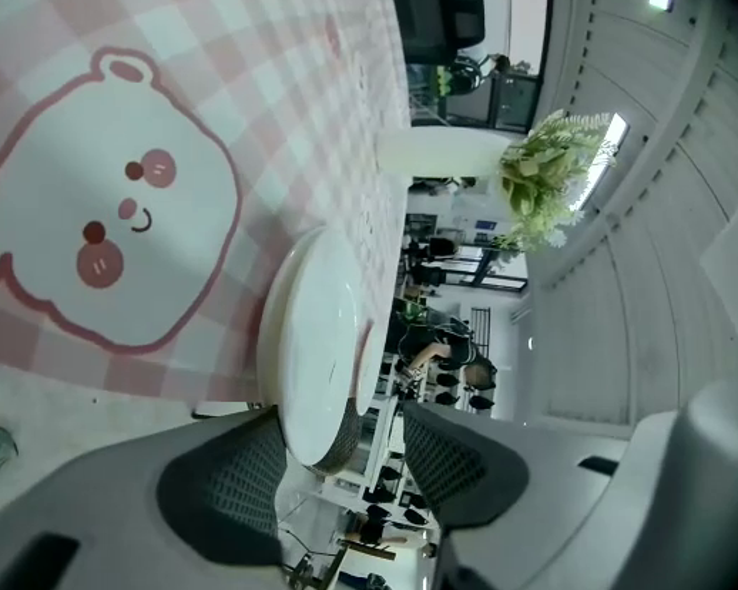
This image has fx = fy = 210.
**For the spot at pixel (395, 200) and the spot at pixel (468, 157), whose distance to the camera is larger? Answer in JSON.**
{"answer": "spot at pixel (395, 200)"}

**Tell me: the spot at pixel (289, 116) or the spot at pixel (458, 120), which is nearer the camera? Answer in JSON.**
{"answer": "spot at pixel (289, 116)"}

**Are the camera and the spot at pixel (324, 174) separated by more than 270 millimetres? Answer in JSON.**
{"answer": false}

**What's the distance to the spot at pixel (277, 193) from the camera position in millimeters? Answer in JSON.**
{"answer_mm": 101}

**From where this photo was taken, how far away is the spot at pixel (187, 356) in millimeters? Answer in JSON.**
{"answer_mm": 60}

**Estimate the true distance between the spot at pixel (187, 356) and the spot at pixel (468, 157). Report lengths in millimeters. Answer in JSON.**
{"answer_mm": 354}

